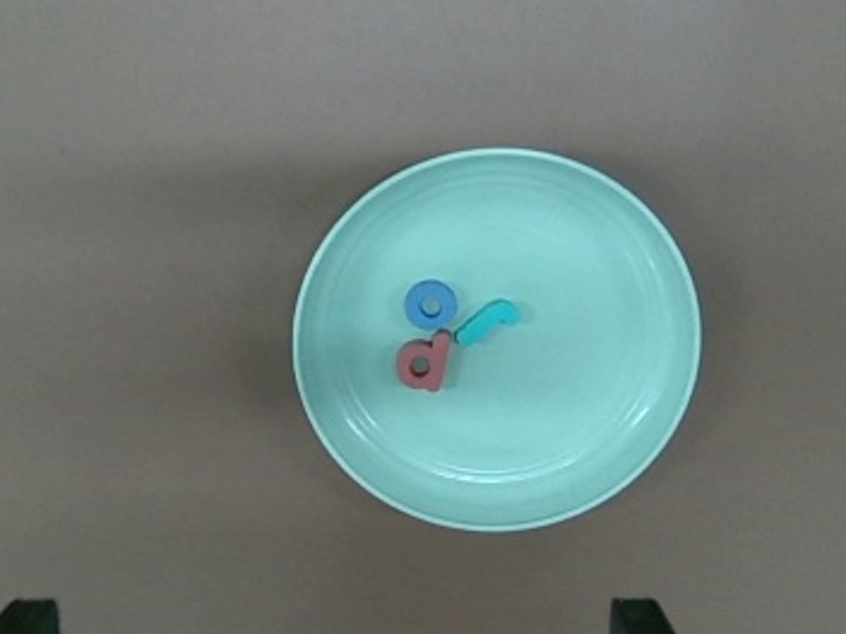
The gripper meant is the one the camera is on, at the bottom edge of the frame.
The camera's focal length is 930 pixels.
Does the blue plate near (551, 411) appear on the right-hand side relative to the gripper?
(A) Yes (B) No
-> (A)
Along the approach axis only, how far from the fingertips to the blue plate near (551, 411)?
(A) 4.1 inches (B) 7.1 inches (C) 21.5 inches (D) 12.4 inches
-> (D)
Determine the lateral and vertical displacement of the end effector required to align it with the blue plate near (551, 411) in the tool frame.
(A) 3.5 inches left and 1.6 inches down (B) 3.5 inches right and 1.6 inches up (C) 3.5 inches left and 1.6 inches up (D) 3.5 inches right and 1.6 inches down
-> (D)
